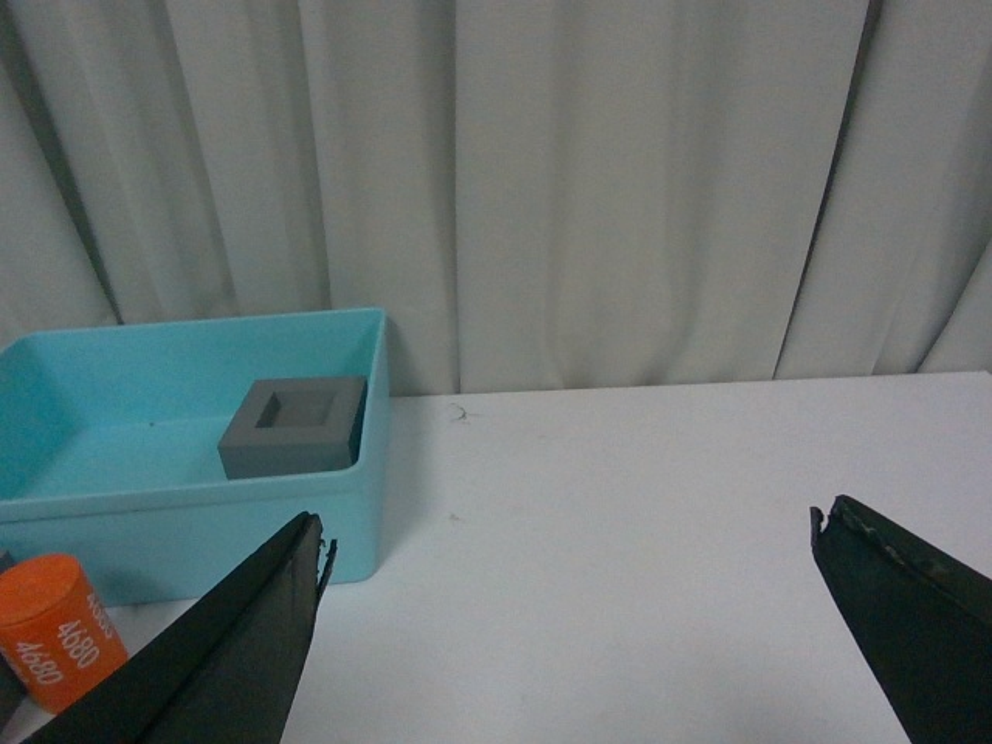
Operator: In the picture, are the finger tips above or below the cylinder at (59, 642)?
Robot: The finger tips appear above the cylinder at (59, 642) in the picture.
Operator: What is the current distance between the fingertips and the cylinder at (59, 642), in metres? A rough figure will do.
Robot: About 0.34 m.
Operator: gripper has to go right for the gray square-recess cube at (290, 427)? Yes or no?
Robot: No
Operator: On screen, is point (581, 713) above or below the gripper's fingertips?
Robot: Point (581, 713) appears below the gripper's fingertips in the image.
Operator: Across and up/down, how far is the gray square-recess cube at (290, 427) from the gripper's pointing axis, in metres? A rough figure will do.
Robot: Go 0.16 m left and 0.19 m down.
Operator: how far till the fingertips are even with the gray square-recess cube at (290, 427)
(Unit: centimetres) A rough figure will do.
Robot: 30 cm ahead.
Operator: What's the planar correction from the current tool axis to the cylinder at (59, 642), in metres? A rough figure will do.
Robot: Move the gripper 0.24 m left and 0.21 m down.
